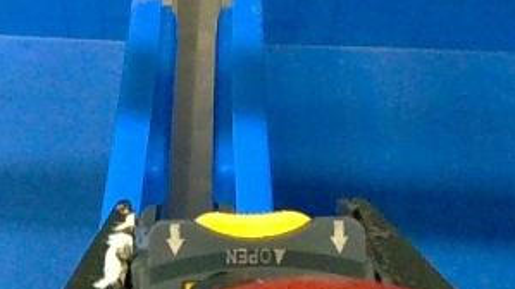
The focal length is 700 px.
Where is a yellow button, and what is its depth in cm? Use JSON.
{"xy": [245, 226], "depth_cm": 9.2}
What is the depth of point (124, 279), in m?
0.085
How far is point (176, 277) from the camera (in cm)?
8.3
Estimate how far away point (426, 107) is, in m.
0.505
